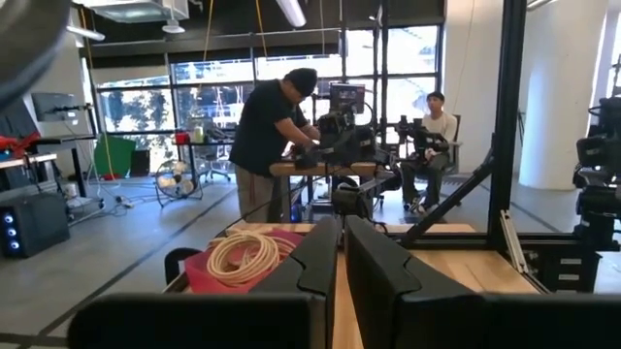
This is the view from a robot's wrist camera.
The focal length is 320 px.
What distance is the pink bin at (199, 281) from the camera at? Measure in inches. about 24.7 inches
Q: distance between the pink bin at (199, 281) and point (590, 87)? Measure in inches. about 191.5 inches
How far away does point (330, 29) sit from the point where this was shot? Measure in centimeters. about 470.8 centimeters
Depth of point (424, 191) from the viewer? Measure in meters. about 3.709 meters
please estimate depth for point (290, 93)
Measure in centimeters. about 187.8 centimeters
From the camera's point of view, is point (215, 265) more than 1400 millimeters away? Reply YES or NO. NO
